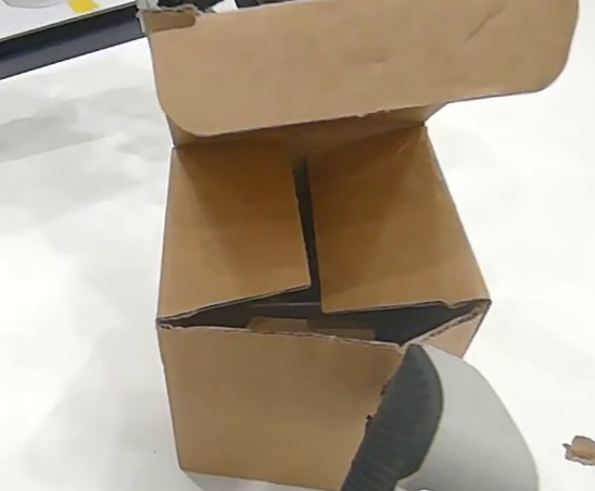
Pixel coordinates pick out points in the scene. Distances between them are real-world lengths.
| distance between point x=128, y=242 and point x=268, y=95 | 17.4 cm |
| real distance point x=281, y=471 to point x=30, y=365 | 11.4 cm |
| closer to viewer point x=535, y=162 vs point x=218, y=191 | Point x=218, y=191 |
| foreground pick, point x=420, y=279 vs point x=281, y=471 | Point x=420, y=279 |
